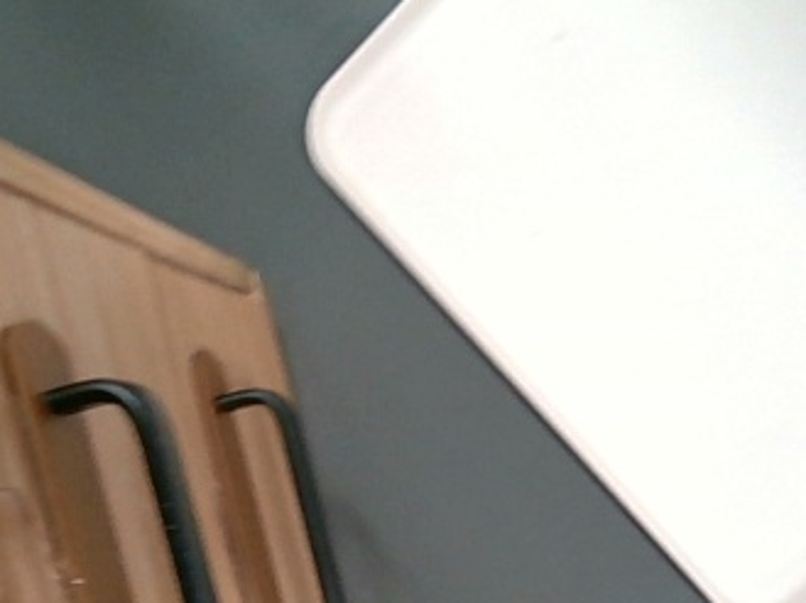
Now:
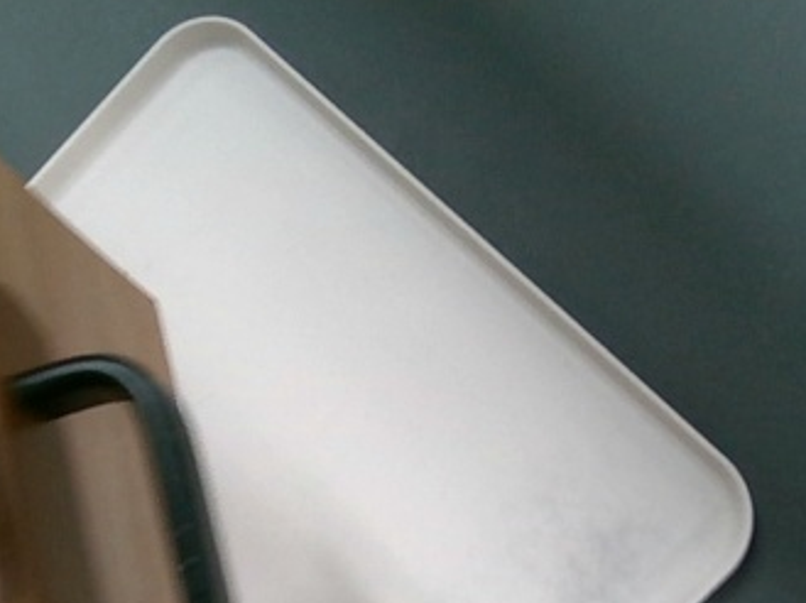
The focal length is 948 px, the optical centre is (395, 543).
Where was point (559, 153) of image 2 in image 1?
out of view
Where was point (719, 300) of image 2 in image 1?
out of view
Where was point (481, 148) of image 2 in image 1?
out of view
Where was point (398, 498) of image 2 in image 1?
out of view
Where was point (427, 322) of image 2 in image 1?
out of view
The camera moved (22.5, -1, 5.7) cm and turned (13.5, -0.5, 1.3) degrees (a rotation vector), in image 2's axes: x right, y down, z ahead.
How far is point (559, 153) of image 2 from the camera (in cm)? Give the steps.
Same point in image 1: out of view, so can't triangulate
Depth ~ 45.0 cm
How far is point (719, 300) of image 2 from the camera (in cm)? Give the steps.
Same point in image 1: out of view, so can't triangulate
Depth ~ 43.0 cm
